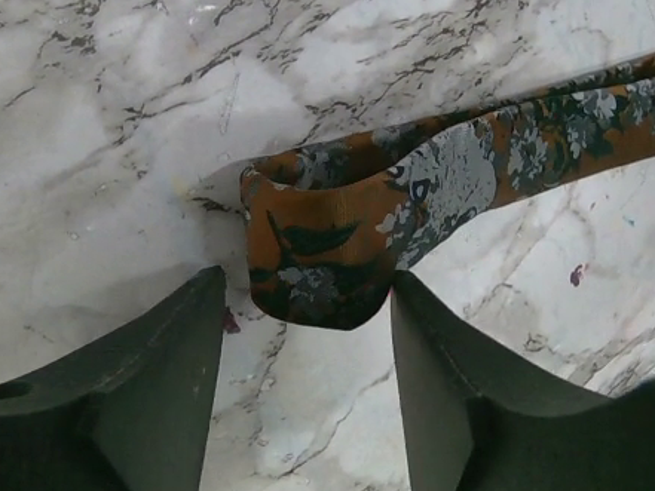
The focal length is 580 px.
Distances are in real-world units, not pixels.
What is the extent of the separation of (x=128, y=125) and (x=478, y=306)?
0.14 m

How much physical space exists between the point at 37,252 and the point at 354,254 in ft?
0.24

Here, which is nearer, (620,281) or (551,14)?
(551,14)

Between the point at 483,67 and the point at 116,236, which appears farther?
the point at 483,67

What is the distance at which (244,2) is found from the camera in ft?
0.47

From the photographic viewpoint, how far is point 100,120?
13.4 cm

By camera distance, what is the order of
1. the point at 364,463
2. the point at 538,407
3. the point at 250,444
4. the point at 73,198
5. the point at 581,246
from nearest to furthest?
the point at 538,407
the point at 73,198
the point at 250,444
the point at 364,463
the point at 581,246

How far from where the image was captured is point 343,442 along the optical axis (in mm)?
204

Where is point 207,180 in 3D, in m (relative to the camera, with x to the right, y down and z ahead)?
(-0.031, -0.017, 0.151)

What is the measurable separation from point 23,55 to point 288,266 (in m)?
0.07

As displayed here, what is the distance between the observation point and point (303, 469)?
198 mm

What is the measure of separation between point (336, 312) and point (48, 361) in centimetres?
7.2

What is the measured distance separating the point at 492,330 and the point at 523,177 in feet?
0.22

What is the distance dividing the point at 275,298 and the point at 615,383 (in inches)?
8.42

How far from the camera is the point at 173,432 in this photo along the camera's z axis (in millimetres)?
102

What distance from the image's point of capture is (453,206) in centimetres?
16.1

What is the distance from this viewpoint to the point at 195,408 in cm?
11.8

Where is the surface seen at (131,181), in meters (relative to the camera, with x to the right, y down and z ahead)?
(-0.048, -0.016, 0.142)

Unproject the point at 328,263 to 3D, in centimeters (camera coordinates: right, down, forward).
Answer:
(0.0, 0.4, 13.7)

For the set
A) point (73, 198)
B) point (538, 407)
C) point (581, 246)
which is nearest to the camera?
point (538, 407)

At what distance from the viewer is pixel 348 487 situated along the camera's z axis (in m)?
0.21

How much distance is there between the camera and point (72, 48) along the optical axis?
4.98 inches

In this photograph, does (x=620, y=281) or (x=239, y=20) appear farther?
(x=620, y=281)
